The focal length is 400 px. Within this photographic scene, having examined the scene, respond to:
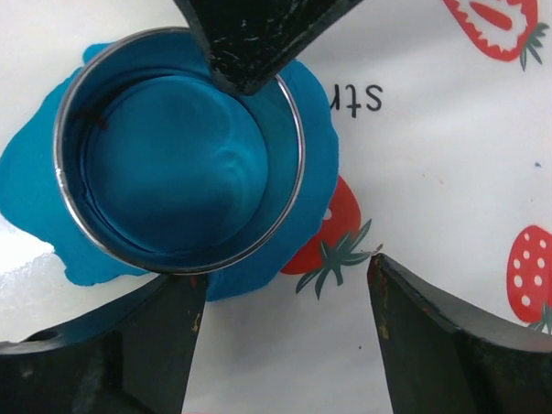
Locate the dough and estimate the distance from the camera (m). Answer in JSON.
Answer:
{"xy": [25, 187], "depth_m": 0.133}

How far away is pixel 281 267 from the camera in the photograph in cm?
16.2

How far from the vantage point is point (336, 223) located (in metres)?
0.168

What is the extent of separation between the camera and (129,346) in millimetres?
80

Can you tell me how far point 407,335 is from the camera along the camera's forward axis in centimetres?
9.9

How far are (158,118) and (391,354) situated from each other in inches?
4.33

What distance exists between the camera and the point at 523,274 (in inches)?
7.86

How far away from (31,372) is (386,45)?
6.73 inches

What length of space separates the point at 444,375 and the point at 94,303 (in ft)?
0.393

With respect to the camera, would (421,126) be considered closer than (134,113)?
No

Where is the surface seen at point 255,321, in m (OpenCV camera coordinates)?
(-0.008, 0.046, 0.160)

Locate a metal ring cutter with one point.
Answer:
(69, 164)

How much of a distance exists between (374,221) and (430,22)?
9.4cm

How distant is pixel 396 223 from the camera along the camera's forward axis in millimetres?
177

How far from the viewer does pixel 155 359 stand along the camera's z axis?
0.095 meters

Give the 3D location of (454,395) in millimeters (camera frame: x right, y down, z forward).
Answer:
(33, 34, 70)

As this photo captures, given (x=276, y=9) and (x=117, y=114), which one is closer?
(x=276, y=9)

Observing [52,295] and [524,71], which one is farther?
[524,71]

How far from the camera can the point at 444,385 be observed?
0.246ft
